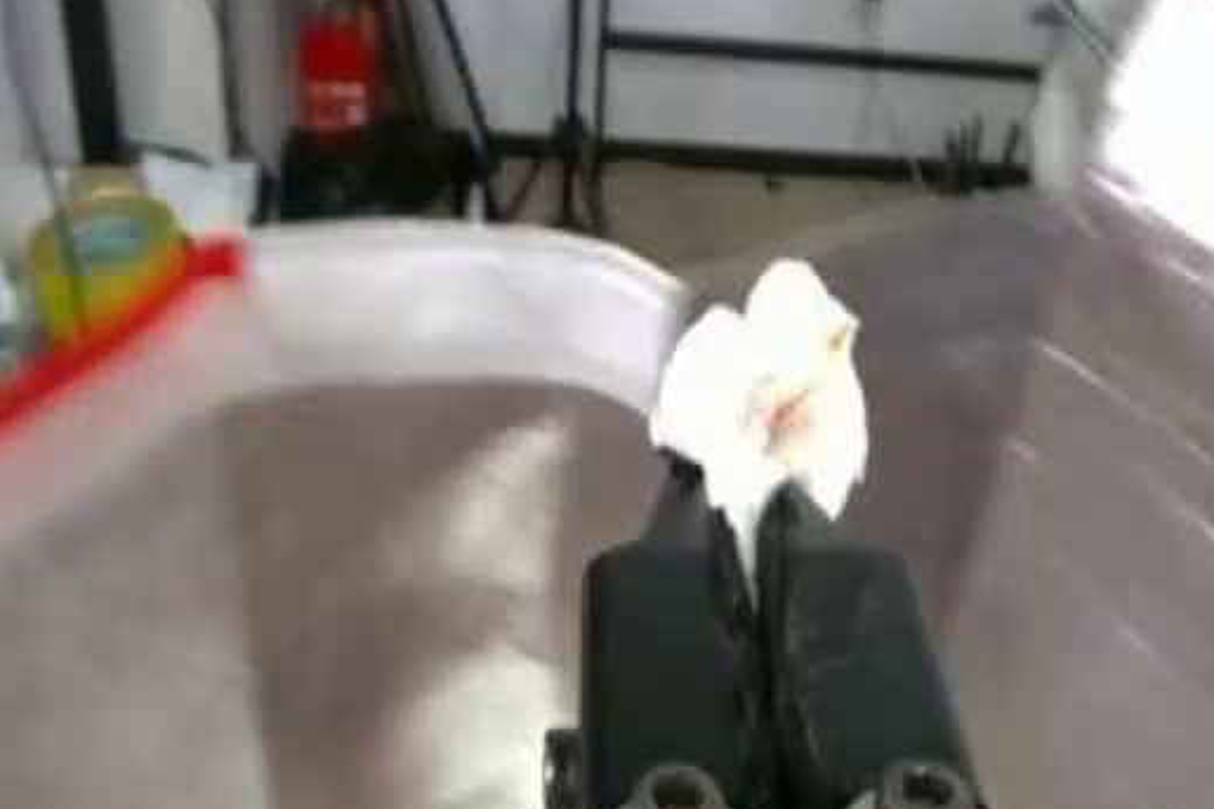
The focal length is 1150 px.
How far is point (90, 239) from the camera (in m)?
0.972
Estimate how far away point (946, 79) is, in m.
2.955
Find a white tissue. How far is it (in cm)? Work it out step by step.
Pixel: (757, 387)
Endpoints: (700, 466), (851, 356)
Size in the image = sqrt((851 - 700)**2 + (466 - 356)**2) = 187 px
Actual size ~ 2.2 cm
Depth = focal length * actual size / size in the image = 1150 * 2.2 / 187 = 13.5 cm
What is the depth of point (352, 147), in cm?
237.9
